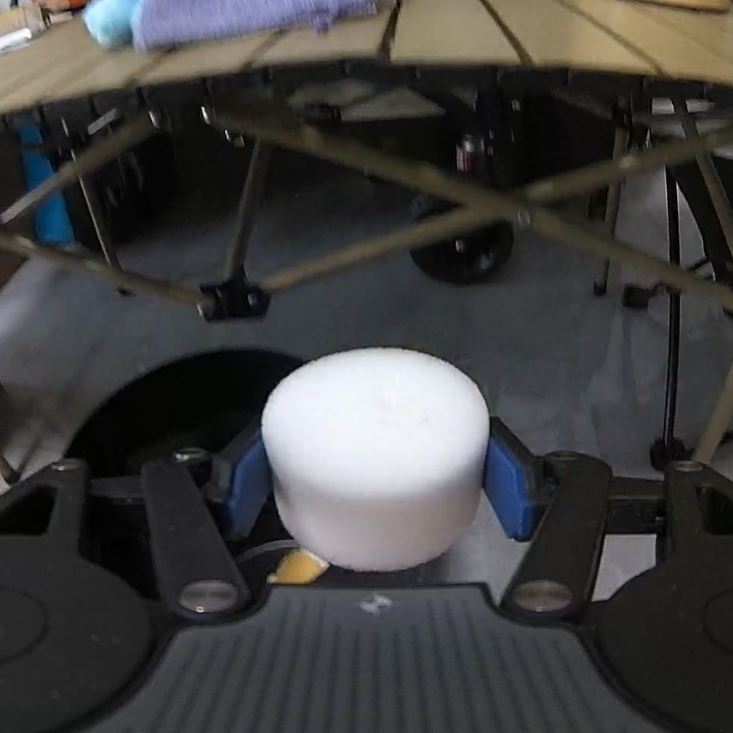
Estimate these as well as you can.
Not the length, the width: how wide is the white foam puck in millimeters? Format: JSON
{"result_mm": 46}
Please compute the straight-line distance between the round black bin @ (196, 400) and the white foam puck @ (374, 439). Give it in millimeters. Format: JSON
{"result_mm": 356}
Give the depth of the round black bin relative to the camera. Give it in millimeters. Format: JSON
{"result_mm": 435}
